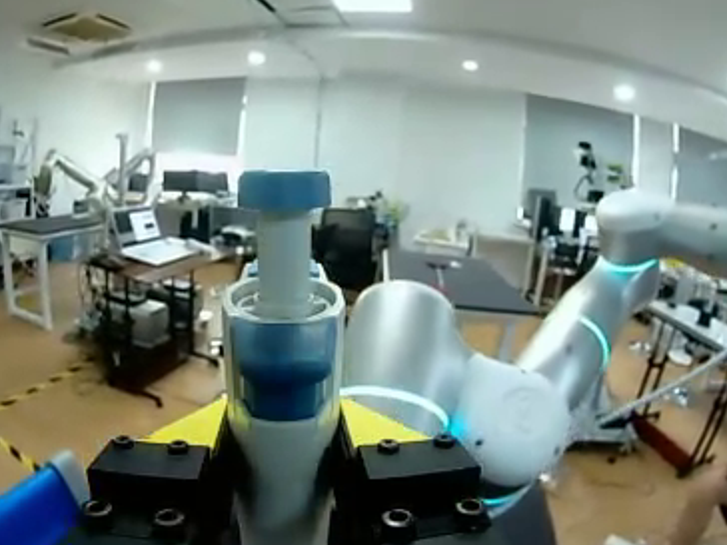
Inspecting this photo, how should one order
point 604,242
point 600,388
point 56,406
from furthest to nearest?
point 600,388, point 56,406, point 604,242

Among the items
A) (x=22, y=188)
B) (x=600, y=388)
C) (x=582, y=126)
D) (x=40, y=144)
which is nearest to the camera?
(x=600, y=388)

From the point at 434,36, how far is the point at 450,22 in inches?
8.89

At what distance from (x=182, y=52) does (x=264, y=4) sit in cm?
150.7

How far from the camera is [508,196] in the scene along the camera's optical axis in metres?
5.124

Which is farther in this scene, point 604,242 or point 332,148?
point 332,148

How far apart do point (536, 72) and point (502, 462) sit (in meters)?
4.537

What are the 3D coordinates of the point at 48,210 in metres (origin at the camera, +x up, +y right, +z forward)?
(0.691, -3.637, 3.922)

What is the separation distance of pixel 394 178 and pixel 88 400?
13.918 ft

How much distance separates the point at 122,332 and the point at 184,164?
12.939 feet

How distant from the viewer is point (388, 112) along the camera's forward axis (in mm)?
5029

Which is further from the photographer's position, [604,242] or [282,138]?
[282,138]

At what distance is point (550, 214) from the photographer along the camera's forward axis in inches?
193.28

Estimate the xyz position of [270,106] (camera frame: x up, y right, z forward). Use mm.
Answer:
(2194, -1175, 5205)

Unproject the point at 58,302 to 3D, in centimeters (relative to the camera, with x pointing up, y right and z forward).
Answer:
(-30.4, -256.5, 293.8)

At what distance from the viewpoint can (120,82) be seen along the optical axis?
4.906 meters

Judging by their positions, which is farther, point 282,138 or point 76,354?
point 282,138

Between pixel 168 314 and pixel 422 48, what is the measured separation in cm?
324.6

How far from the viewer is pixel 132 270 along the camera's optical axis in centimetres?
178.7

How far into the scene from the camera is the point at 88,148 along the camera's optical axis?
15.004 feet

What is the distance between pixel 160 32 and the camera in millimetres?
3398

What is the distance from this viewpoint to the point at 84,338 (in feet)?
8.114

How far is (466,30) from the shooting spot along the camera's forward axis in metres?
3.219
